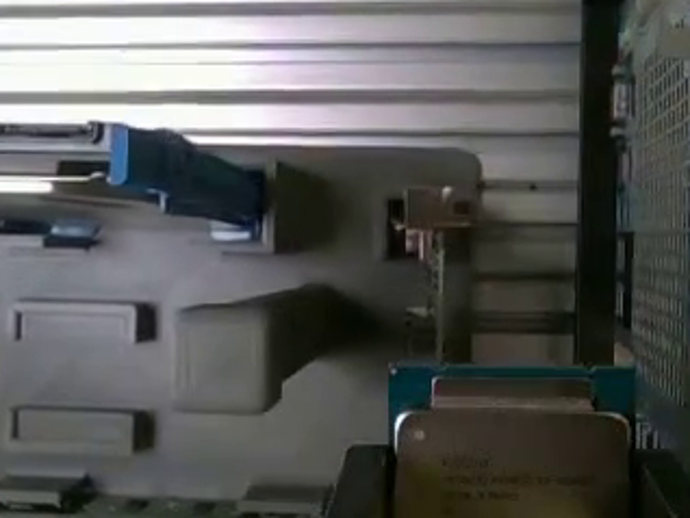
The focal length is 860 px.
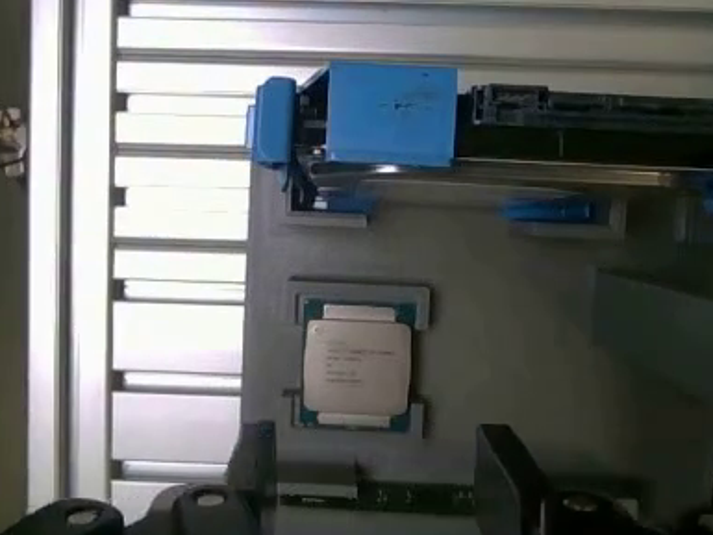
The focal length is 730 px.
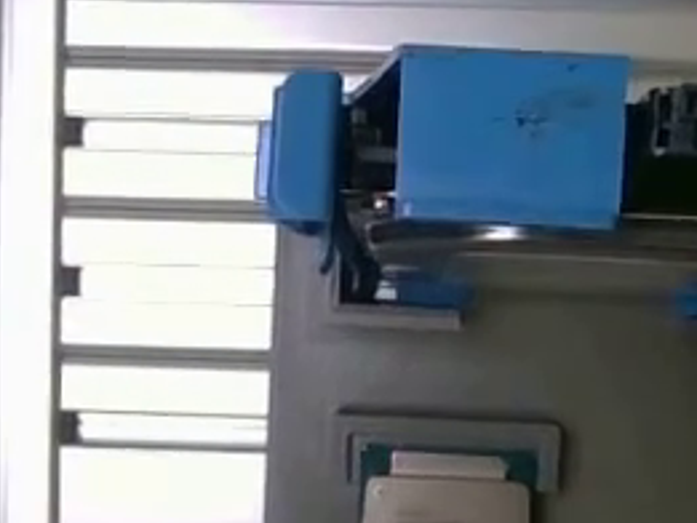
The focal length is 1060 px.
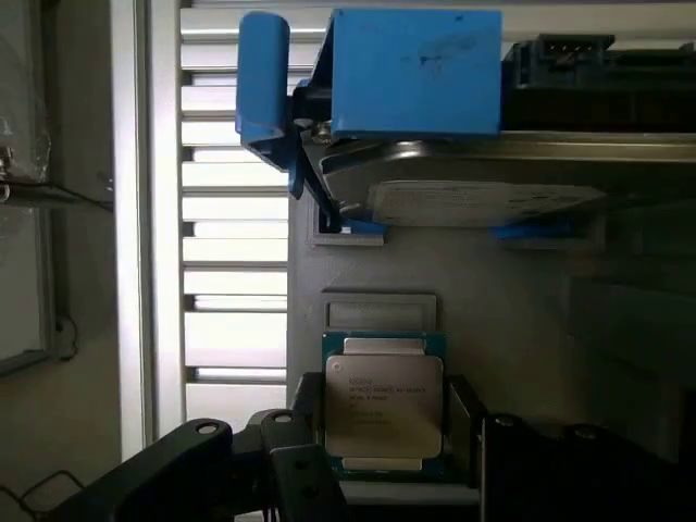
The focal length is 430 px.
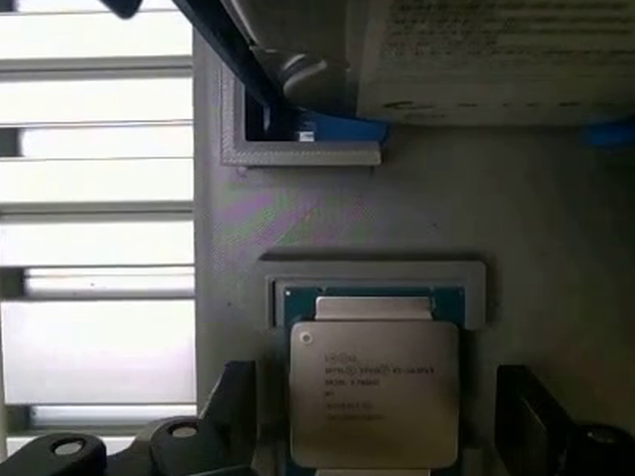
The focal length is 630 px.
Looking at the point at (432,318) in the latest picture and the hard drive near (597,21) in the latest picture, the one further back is the point at (432,318) in the latest picture.
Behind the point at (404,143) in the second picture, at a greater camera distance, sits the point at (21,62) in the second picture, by 90.4 centimetres.
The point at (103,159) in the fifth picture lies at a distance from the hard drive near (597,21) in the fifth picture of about 14.3 centimetres.
